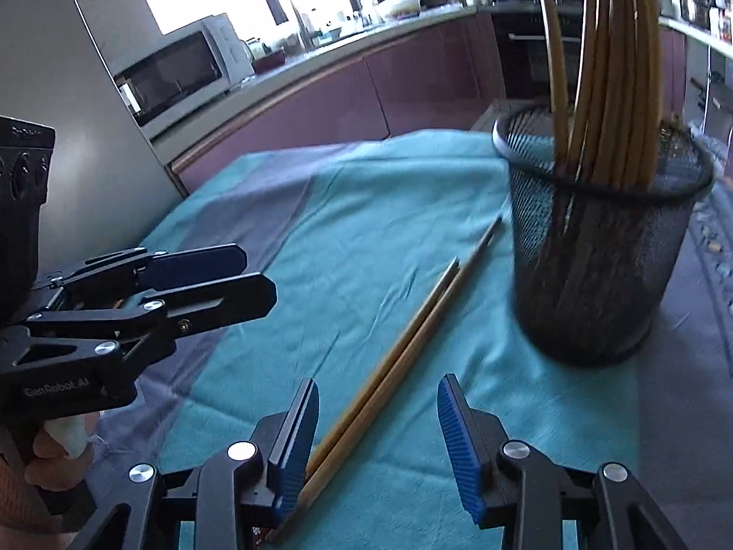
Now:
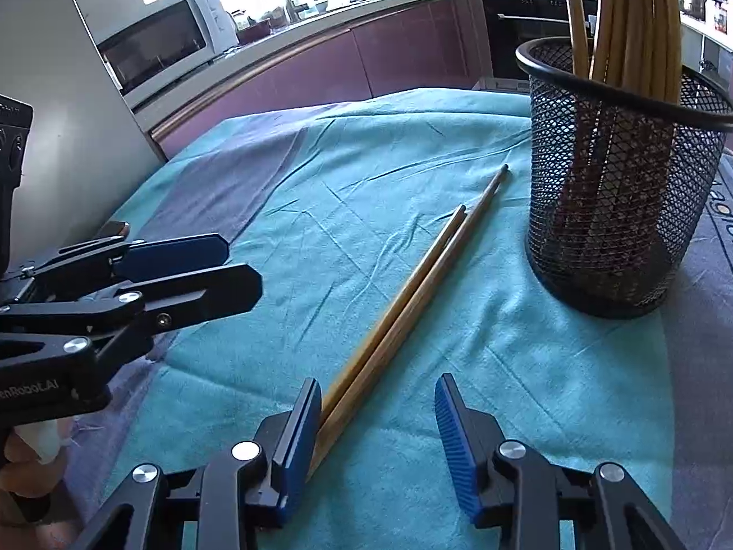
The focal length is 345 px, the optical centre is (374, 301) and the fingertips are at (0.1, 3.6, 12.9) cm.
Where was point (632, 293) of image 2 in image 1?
[605, 344]
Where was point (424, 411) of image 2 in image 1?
[412, 448]
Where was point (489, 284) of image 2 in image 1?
[475, 336]
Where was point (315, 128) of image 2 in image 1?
[325, 175]
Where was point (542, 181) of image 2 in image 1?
[519, 245]
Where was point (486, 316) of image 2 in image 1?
[470, 366]
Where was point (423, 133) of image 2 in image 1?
[424, 181]
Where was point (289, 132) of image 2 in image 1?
[301, 178]
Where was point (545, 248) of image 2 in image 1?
[525, 304]
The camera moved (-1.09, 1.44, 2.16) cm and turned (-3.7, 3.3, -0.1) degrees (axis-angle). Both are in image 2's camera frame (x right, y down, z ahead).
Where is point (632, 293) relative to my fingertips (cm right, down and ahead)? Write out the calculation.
Same point in image 1: (605, 344)
Lens distortion: too large to triangulate
Estimated depth ≈ 11.0 cm
Right of the camera ≈ 10.4 cm
Down from the camera ≈ -0.3 cm
Offset = (right, down, depth) - fingertips = (10.4, -0.3, 11.0) - (0.1, 3.6, 12.9) = (10.3, -3.9, -1.9) cm
If I closed now, would that point be between the fingertips? no
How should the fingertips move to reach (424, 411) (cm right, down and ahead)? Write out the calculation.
Same point in image 1: (412, 448)
Lens distortion: small
With the camera's turn undone = (412, 448) rotated by (3.7, -3.3, 0.1) degrees = (391, 422)
Disparity in x = 391 - 424 = -33 px
Pixels from centre = 391 - 374 = 17 px
Depth = (focal length × move right - pixels from centre × move ahead) / disparity = (345 × (-1.09) - 17 × 2.16) / (-33) = (-376.05 - 36.72) / (-33) = -412.77 / (-33) = 12.5 cm
Right of the camera ≈ 1.9 cm
Down from the camera ≈ 4.2 cm
Offset = (right, down, depth) - fingertips = (1.9, 4.2, 12.5) - (0.1, 3.6, 12.9) = (1.8, 0.6, -0.4) cm
If I closed now, would that point be between the fingertips? yes
